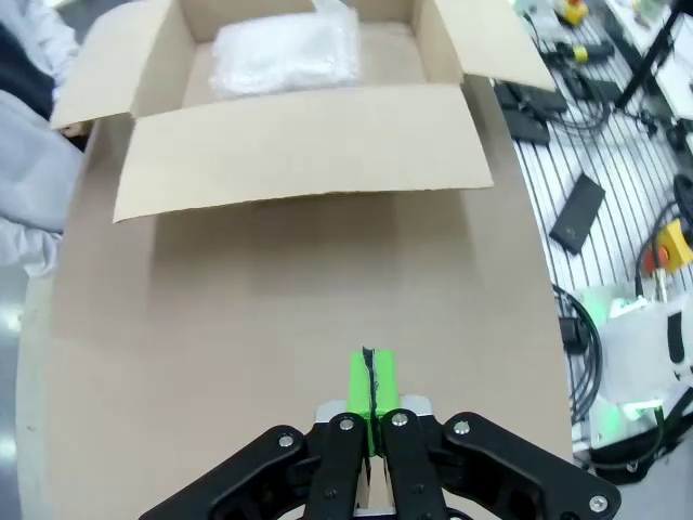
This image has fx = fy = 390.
Question: Depth order question: does the spot at pixel (432, 144) come after the spot at pixel (540, 47) going away from the camera? Return a boolean.
Answer: False

Question: Depth order question: does the spot at pixel (430, 67) come after the spot at pixel (146, 424) going away from the camera? Return a boolean.
Answer: True

Question: Depth order question: does the spot at pixel (234, 135) come after the spot at pixel (232, 28) going away from the camera? Return a boolean.
Answer: False

